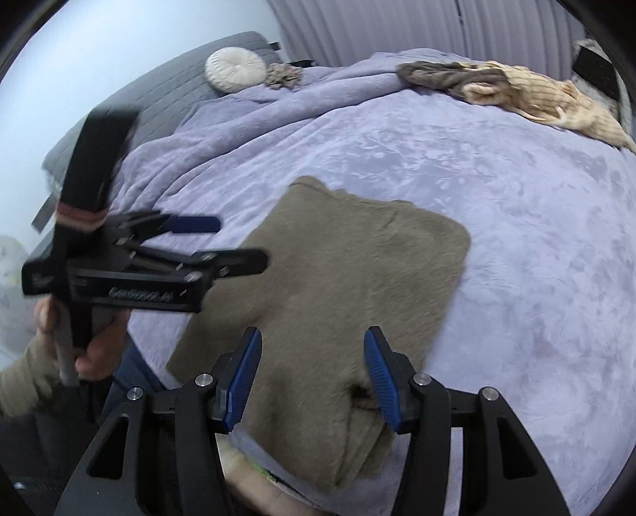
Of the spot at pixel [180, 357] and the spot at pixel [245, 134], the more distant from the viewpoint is the spot at pixel [245, 134].
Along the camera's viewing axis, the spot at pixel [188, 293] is 10.2 centimetres out.
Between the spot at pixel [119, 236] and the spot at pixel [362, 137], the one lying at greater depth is the spot at pixel [362, 137].
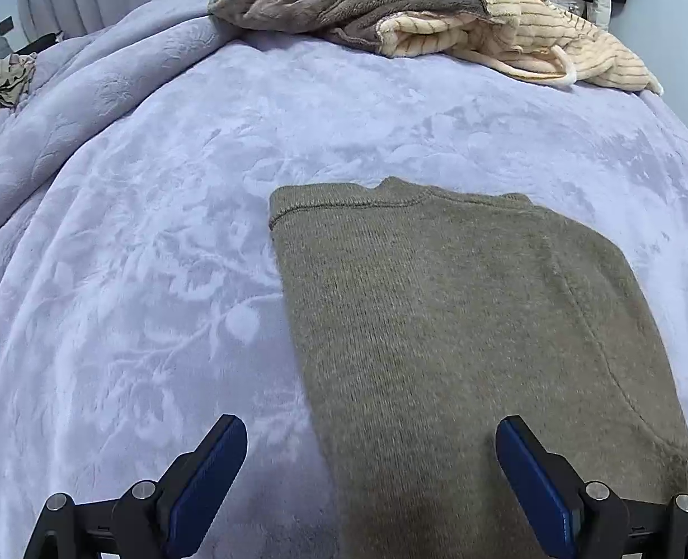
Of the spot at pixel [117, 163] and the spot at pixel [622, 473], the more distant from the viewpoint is the spot at pixel [117, 163].
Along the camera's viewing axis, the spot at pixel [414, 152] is 26.1 centimetres out.
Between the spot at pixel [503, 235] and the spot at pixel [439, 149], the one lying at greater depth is the spot at pixel [439, 149].
